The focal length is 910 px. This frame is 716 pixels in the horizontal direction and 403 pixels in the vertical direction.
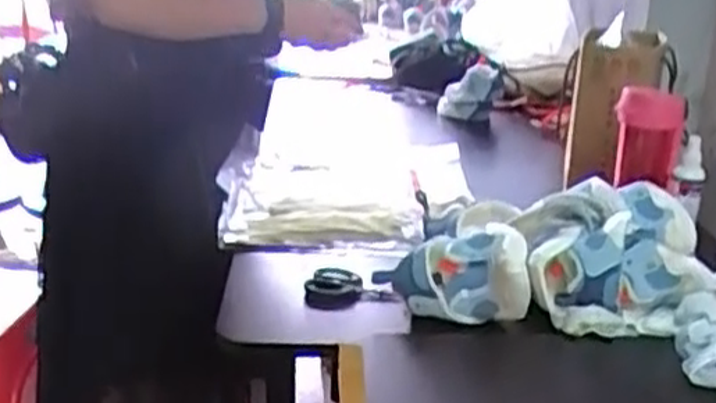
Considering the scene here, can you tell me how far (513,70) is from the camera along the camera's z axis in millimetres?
1809

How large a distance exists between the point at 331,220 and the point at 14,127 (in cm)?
52.6

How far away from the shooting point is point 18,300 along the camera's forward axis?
1458 mm

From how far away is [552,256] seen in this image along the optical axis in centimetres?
91.1

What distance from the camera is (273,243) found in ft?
3.42

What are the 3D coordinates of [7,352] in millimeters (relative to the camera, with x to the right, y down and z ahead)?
(-541, 233, 1400)

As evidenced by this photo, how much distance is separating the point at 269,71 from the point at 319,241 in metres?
0.92

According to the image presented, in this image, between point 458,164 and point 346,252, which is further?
point 458,164

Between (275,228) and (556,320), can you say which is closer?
(556,320)

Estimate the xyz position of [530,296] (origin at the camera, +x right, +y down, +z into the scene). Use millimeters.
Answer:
(166, 92, 872)

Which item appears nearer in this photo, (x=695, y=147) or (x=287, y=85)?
(x=695, y=147)

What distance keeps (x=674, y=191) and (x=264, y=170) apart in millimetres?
582

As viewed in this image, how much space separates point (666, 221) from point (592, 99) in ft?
0.93

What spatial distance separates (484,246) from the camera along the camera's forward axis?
897 mm

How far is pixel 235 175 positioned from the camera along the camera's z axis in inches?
52.57

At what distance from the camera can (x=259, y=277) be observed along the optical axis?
3.407 feet

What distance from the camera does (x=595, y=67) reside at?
121.9 cm

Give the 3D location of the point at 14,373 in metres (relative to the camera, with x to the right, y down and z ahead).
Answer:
(-0.530, 0.265, 1.397)

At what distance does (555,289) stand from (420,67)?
944 mm

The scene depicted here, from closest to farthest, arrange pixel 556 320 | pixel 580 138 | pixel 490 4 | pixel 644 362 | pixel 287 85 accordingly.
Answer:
1. pixel 644 362
2. pixel 556 320
3. pixel 580 138
4. pixel 287 85
5. pixel 490 4

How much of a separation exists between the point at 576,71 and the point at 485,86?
36.5 cm

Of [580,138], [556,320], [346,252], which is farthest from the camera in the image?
[580,138]

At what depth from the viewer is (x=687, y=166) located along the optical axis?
1110 millimetres
